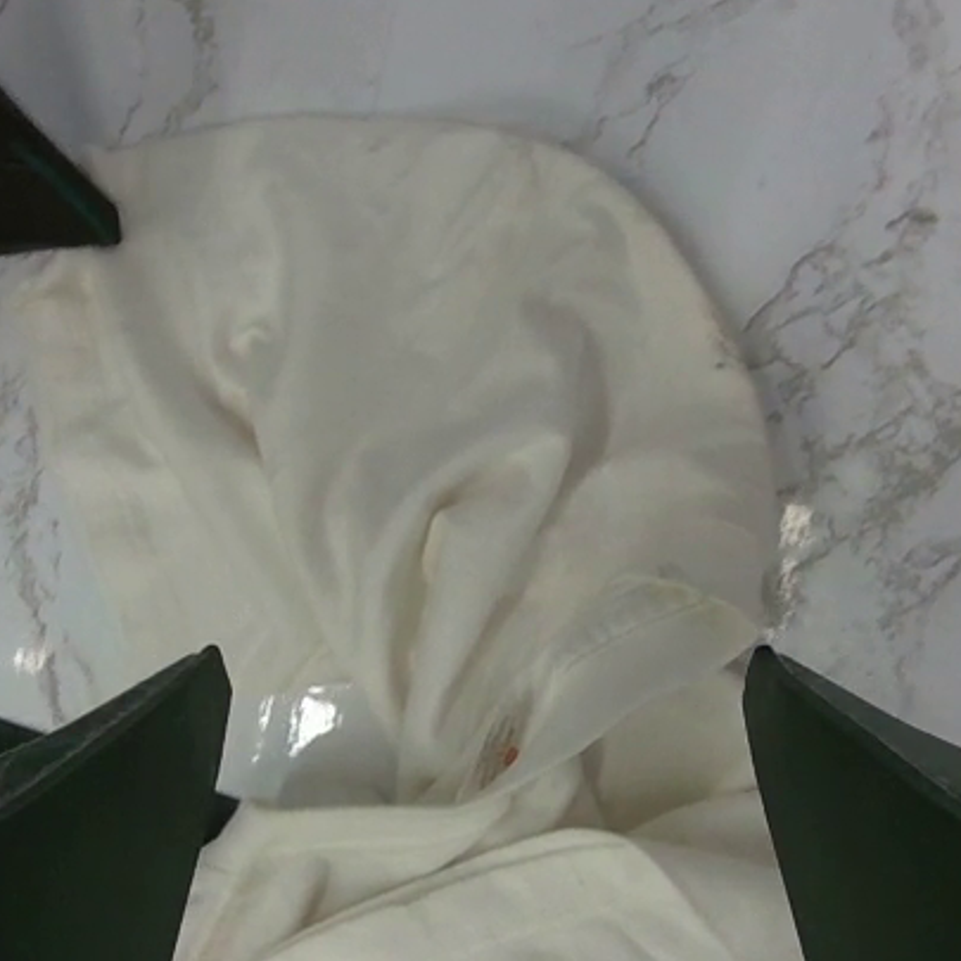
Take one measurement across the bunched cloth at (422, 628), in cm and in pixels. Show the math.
Physical size ≈ 21.4 cm
Edges: (128, 660), (767, 592)
Apparent size = √((767 - 128)² + (660 - 592)²) = 643 px
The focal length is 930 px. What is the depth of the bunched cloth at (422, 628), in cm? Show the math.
Distance from the camera = focal length × physical size / apparent size = 930 × 21.4 / 643 = 31.0 cm
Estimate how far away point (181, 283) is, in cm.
29.9
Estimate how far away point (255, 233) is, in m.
0.293
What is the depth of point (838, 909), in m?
0.110
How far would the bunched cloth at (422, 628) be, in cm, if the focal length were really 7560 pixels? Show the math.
Distance from the camera = focal length × physical size / apparent size = 7560 × 21.4 / 643 = 251.6 cm
